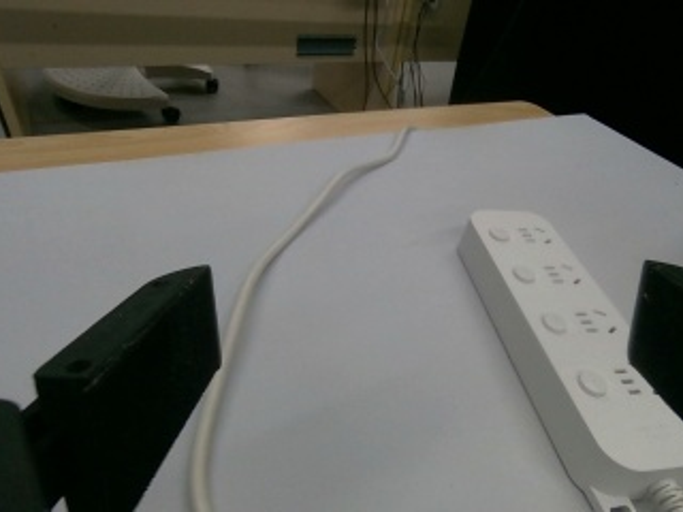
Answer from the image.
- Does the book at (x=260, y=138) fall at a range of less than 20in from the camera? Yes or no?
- not in this picture
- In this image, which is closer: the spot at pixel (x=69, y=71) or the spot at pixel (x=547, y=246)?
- the spot at pixel (x=547, y=246)
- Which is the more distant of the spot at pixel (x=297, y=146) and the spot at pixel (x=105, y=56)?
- the spot at pixel (x=105, y=56)
